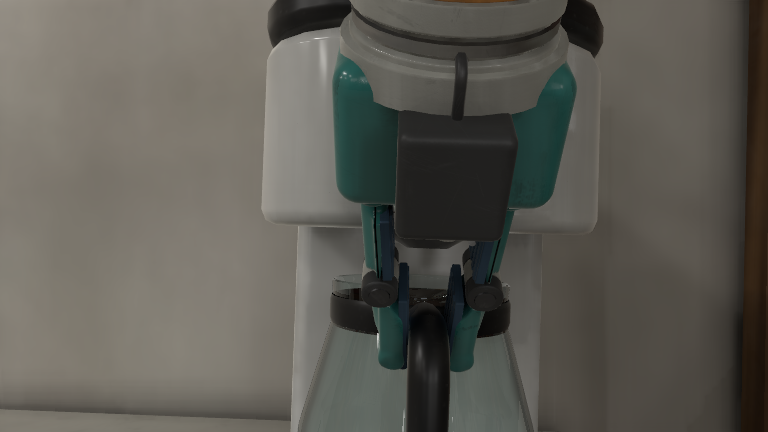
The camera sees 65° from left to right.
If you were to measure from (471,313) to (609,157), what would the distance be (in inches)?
18.24

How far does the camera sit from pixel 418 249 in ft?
1.424

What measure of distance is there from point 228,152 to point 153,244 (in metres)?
0.128

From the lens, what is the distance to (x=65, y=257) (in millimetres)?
658

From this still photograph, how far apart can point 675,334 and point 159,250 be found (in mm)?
559

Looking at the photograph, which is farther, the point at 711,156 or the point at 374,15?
the point at 711,156

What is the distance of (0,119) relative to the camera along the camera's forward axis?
2.175 feet

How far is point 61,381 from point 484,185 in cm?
64.4

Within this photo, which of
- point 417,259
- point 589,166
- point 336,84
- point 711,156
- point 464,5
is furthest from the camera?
point 711,156

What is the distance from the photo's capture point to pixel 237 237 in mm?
655

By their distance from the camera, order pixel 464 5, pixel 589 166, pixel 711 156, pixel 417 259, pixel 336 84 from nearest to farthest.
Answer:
pixel 464 5 < pixel 336 84 < pixel 589 166 < pixel 417 259 < pixel 711 156

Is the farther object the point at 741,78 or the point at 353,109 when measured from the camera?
the point at 741,78

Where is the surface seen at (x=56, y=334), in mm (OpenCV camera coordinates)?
(-354, 128, 656)

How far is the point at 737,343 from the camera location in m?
0.642

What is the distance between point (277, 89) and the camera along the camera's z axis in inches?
11.61

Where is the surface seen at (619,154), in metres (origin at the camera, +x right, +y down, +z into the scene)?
(0.252, -0.066, 0.649)

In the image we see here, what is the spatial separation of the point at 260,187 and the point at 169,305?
0.161 metres

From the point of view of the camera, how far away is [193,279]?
65.5 cm

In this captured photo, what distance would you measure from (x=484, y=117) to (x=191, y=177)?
0.546m

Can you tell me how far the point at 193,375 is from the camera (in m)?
0.652

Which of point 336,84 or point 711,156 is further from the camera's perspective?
point 711,156

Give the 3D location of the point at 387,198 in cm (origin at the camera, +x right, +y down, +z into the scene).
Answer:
(0.1, -0.6, 19.5)

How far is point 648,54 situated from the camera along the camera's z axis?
2.137ft
